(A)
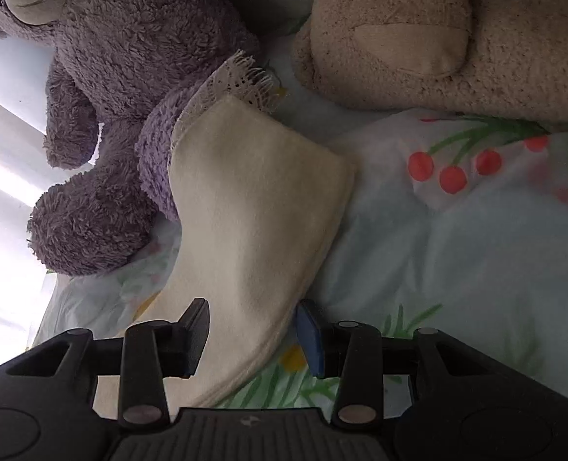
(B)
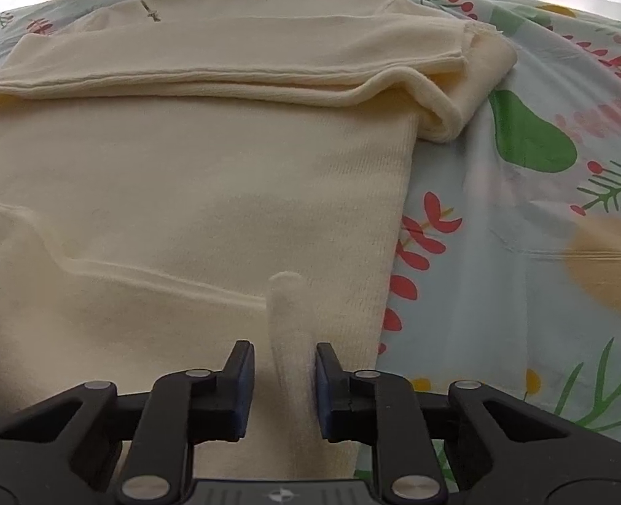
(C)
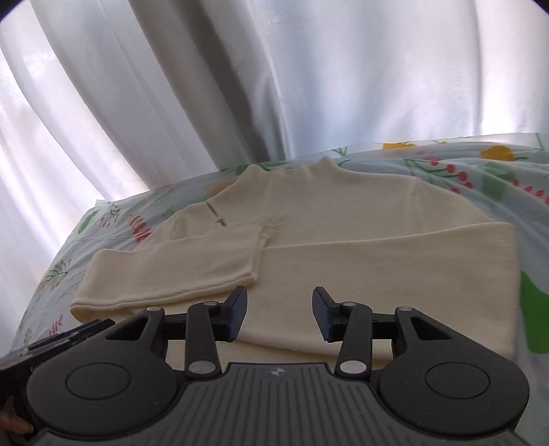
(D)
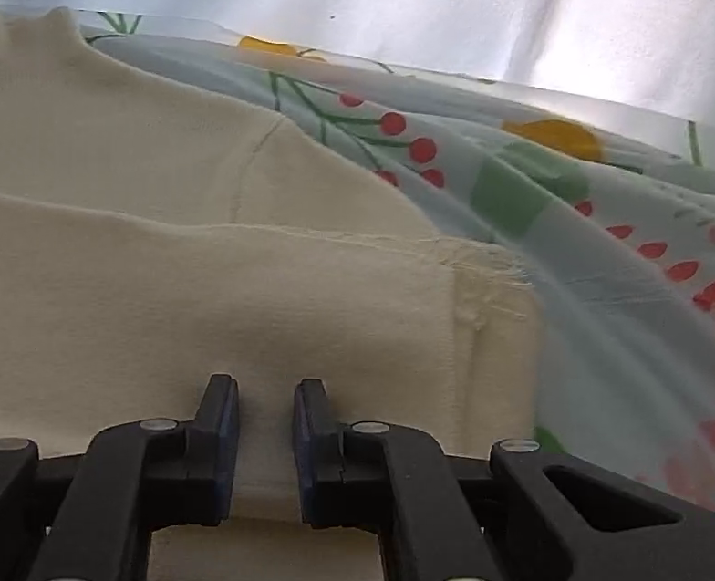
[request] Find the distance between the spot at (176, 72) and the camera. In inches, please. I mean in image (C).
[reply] 12.3 inches
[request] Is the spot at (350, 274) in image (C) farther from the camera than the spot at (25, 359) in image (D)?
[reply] Yes
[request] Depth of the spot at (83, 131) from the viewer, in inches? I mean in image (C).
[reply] 17.1 inches
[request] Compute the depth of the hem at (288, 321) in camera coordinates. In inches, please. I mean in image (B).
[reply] 5.9 inches
